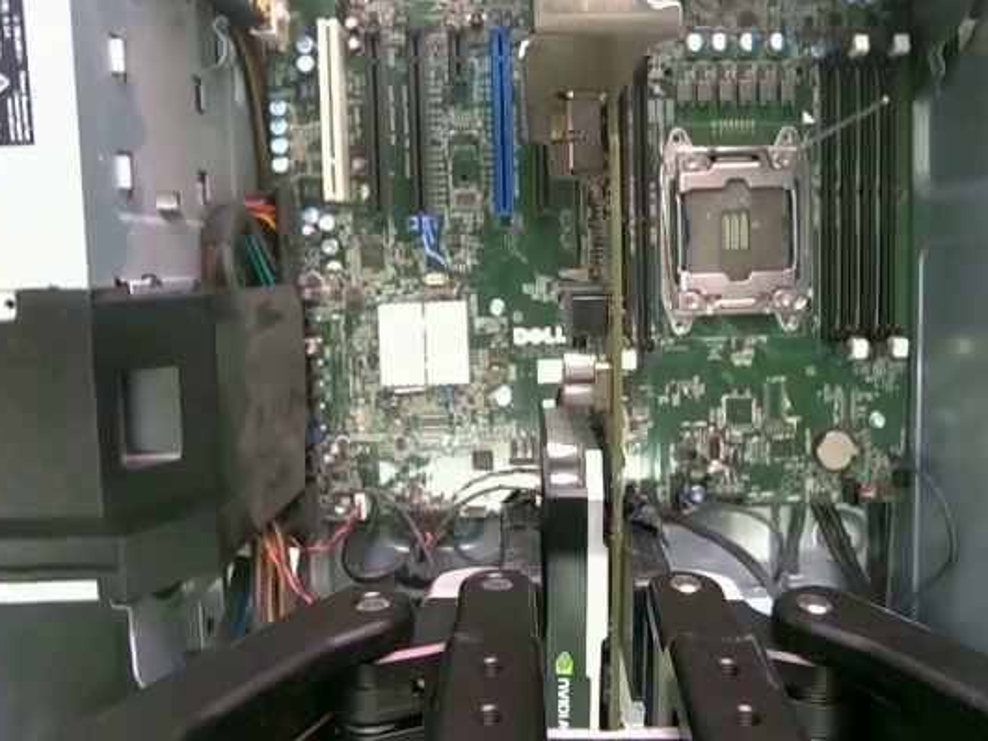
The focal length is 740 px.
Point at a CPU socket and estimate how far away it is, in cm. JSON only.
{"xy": [735, 257], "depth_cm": 36.8}
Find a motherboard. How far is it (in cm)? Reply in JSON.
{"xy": [438, 233], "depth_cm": 36.7}
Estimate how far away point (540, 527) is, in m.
0.138
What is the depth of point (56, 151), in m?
0.218
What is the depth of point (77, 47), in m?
0.220
